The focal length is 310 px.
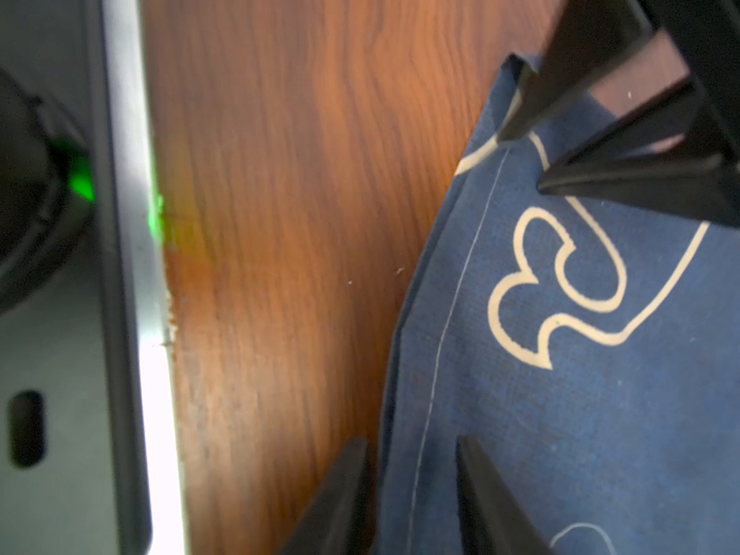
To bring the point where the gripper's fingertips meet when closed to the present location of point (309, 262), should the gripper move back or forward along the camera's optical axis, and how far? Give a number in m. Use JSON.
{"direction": "forward", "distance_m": 0.020}

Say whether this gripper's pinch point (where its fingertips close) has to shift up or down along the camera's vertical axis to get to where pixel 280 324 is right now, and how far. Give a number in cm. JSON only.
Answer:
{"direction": "up", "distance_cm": 3.5}

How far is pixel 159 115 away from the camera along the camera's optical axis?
109 mm

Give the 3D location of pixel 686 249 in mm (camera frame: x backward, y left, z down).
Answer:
(-146, -159, -13)

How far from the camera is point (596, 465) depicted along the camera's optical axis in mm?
115

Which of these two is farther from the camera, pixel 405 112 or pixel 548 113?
pixel 405 112

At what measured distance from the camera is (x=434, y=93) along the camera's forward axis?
14.6 cm

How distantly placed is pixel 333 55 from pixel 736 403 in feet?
0.794

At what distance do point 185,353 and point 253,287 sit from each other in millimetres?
27

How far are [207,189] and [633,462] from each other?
191 millimetres

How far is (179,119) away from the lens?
0.364ft

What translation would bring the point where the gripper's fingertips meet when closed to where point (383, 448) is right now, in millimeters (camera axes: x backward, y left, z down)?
(-8, 2, 2)

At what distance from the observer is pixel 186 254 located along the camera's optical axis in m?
0.104

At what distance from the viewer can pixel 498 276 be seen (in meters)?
0.122

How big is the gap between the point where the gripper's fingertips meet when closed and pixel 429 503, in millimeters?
23

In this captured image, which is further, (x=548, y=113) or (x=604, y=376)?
(x=604, y=376)

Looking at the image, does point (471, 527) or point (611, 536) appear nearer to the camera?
point (471, 527)

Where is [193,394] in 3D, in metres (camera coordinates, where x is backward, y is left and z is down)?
(-0.098, 0.053, 0.033)

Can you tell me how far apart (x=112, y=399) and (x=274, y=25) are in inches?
5.27

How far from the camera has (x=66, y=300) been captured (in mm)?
87

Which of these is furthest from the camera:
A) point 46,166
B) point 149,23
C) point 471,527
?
point 149,23

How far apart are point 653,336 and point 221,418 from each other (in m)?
0.180

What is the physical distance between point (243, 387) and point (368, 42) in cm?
14.2

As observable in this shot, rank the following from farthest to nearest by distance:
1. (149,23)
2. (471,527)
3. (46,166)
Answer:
1. (149,23)
2. (46,166)
3. (471,527)

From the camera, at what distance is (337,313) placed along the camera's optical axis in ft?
0.375

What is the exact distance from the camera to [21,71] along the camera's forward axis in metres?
0.092

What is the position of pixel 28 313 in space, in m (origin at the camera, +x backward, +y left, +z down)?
(-0.084, 0.086, 0.008)
